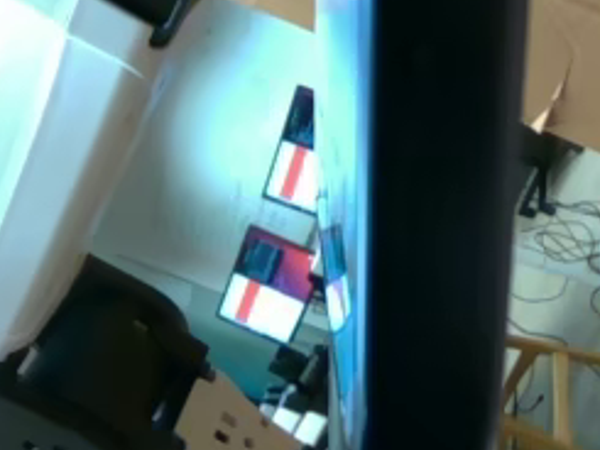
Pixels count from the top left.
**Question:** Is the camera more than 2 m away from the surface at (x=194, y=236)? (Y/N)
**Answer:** Y

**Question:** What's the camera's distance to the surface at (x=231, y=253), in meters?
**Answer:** 4.6 m

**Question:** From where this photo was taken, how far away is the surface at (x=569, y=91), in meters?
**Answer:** 0.9 m

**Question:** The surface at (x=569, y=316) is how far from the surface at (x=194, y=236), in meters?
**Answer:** 2.3 m

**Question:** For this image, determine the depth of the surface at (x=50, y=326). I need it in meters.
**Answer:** 0.4 m

